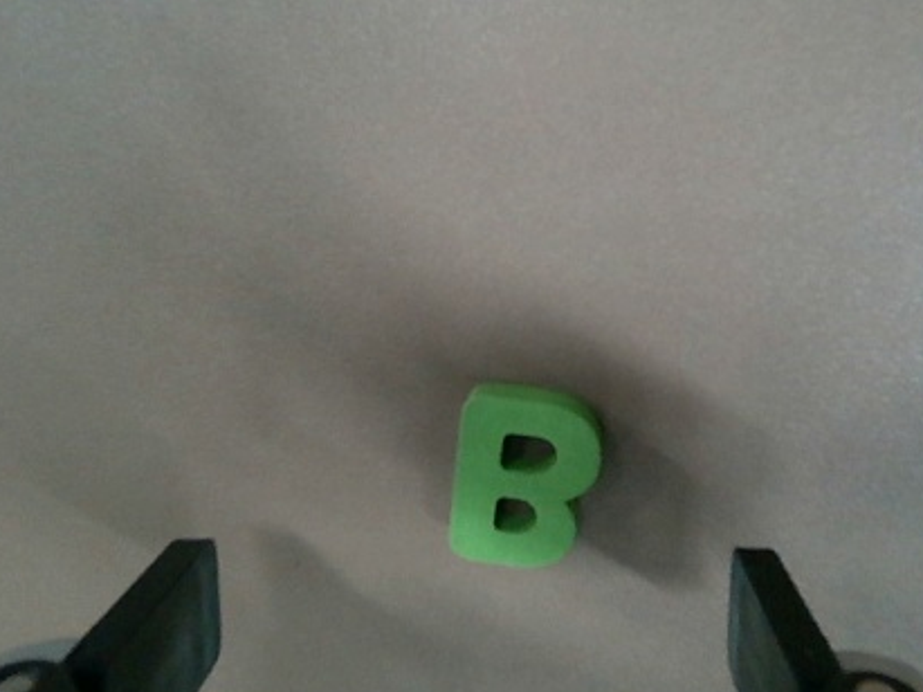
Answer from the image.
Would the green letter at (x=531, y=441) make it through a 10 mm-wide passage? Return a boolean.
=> False
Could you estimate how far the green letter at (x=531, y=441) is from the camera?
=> 155 mm.
